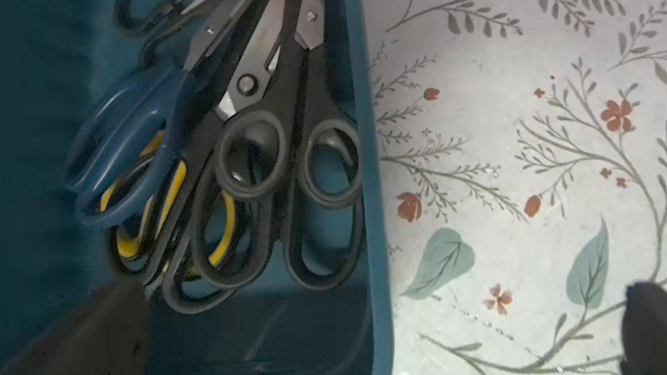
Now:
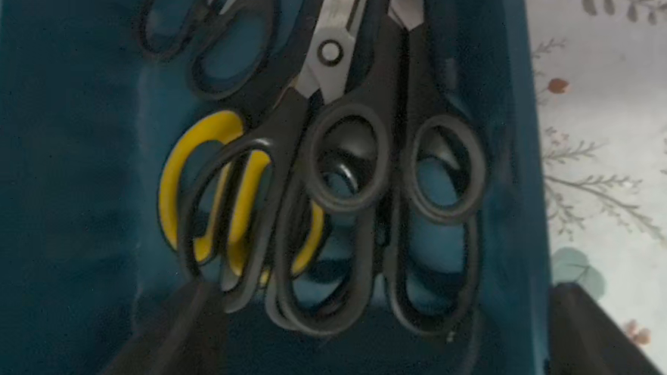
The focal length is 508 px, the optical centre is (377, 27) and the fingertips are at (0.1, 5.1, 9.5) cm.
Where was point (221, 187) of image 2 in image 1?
[151, 198]
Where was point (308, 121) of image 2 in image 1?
[221, 130]
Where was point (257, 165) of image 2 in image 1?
[181, 176]
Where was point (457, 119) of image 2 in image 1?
[346, 122]
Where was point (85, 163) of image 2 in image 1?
[40, 189]
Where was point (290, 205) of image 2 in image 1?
[201, 196]
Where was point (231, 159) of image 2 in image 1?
[160, 173]
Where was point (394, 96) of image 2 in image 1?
[293, 105]
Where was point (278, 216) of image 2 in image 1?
[191, 208]
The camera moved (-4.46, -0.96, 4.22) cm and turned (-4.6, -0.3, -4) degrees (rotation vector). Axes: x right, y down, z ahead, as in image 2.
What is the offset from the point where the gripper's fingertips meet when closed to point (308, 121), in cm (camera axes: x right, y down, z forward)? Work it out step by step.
In image 1: (221, 130)
Lens distortion: small
With the camera's turn undone = (221, 130) rotated by (4.6, 0.3, 4) degrees = (220, 77)
Shift in x = 220 - 308 = -88 px
Pixels from centre = 220 - 377 = -157 px
Depth = (focal length · move right - pixels from centre · move ahead) / shift = (508 · (-4.46) - (-157) · 4.22) / (-88) = (-2265.68 - (-662.54)) / (-88) = -1603.14 / (-88) = 18.2 cm
Right of the camera ≈ -2.5 cm
Down from the camera ≈ 3.1 cm
From the fingertips = (right, down, depth) - fingertips = (-2.5, 3.1, 18.2) - (0.1, 5.1, 9.5) = (-2.6, -2.0, 8.7) cm
Between the fingers? no
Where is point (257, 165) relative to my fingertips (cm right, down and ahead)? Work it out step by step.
In image 1: (181, 176)
Lens distortion: small
With the camera's turn undone = (181, 176) rotated by (4.6, 0.3, 4) degrees = (179, 119)
Shift in x = 179 - 257 = -78 px
Pixels from centre = 179 - 377 = -198 px
Depth = (focal length · move right - pixels from centre · move ahead) / shift = (508 · (-4.46) - (-198) · 4.22) / (-78) = (-2265.68 - (-835.56)) / (-78) = -1430.12 / (-78) = 18.3 cm
Right of the camera ≈ -4.3 cm
Down from the camera ≈ 4.6 cm
From the fingertips = (right, down, depth) - fingertips = (-4.3, 4.6, 18.3) - (0.1, 5.1, 9.5) = (-4.4, -0.5, 8.8) cm
Between the fingers? no
